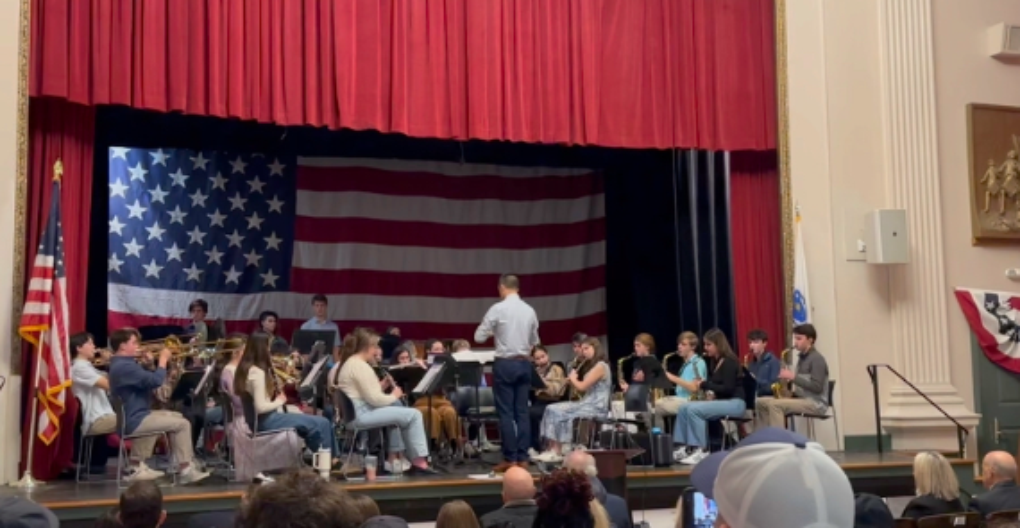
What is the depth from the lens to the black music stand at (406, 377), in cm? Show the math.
Opposite edges: (388, 368), (410, 393)
Real size across the view ≈ 28.6 cm
Size in pixels = sqrt((410 - 388)^2 + (393 - 368)^2) = 33 px
Focal length ≈ 1210 px
Depth = focal length * real size / size in pixels = 1210 * 28.6 / 33 = 1048.7 cm
